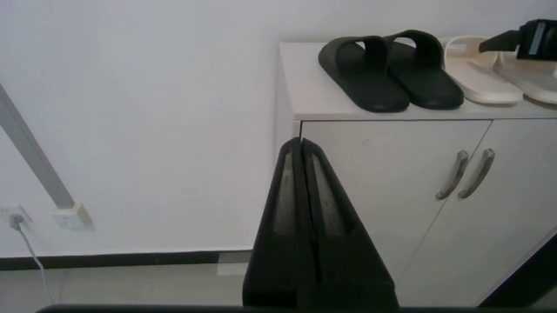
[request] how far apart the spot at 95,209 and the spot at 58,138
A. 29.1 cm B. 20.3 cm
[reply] B. 20.3 cm
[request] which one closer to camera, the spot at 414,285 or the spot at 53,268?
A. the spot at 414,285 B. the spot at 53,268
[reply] A. the spot at 414,285
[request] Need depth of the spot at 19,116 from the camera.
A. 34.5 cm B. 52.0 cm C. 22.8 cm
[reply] B. 52.0 cm
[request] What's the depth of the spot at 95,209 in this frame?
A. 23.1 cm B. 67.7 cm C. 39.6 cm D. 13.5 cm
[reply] B. 67.7 cm
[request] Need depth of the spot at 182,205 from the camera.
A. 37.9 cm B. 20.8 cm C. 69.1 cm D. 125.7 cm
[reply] C. 69.1 cm
